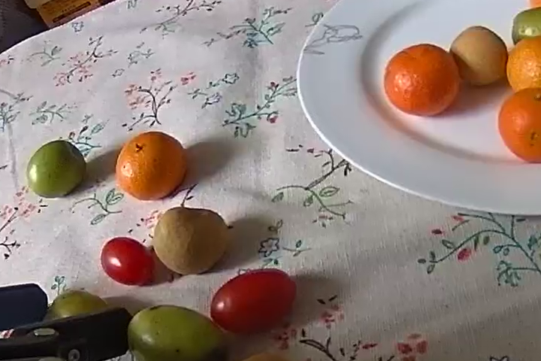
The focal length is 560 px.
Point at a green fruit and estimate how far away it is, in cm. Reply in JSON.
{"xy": [177, 344], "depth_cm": 18.2}
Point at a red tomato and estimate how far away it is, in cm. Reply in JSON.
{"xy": [257, 300], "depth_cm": 19.3}
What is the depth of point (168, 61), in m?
0.339
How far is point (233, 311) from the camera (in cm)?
19.3
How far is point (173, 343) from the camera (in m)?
0.182
